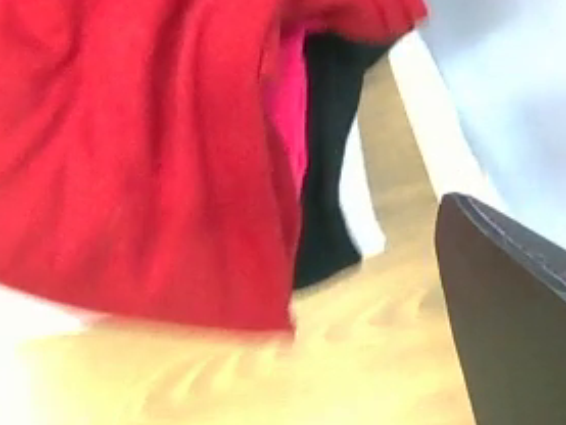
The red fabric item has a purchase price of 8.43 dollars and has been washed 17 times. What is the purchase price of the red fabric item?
8.43 dollars
camera to the point at x=554, y=84 distance pls
327 millimeters
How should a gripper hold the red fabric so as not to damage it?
Gently, without yanking it
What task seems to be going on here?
Clothes or cloths seem to be being moved or sorted.
Can you tell how far the red shirt at x=64, y=5 is from the camera?
283 millimeters
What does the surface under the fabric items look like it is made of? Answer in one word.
Wood
